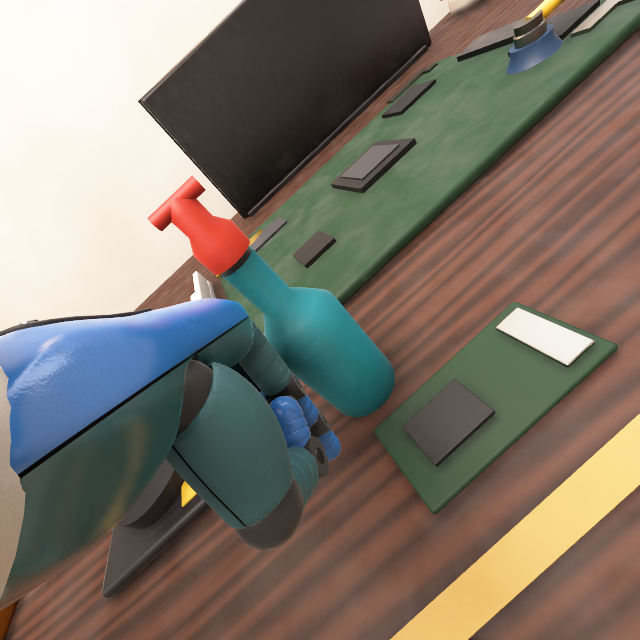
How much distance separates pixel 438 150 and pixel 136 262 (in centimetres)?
111.1

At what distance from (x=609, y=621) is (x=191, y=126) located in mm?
831

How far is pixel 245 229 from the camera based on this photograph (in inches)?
28.16

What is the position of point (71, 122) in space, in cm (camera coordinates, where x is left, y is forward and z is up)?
(73.4, 89.1, 58.3)

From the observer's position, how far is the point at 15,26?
77.6 cm

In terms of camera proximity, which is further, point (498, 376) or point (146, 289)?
point (146, 289)

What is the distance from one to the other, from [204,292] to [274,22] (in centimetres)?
58.0

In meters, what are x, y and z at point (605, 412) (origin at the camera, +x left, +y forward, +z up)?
(-0.137, 0.145, -0.044)

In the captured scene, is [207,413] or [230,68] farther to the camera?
[230,68]

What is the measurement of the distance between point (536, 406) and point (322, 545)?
0.482 feet

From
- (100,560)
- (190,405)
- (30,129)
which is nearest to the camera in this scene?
(190,405)

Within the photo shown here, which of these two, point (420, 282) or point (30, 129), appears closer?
point (420, 282)

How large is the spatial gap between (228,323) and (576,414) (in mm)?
173

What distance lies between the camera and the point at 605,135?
250 millimetres

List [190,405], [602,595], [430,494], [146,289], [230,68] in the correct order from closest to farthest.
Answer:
1. [190,405]
2. [602,595]
3. [430,494]
4. [230,68]
5. [146,289]

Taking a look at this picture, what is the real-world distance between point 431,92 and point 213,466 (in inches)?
24.88

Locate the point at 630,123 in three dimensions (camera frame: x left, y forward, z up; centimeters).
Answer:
(-24.9, 24.2, 15.8)

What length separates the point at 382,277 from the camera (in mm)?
306

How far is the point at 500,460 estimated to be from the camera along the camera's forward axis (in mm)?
157

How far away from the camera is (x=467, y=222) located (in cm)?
28.3

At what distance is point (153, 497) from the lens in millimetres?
258

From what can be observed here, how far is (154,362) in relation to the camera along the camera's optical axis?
0.07 metres

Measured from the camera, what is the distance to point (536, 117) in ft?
0.99
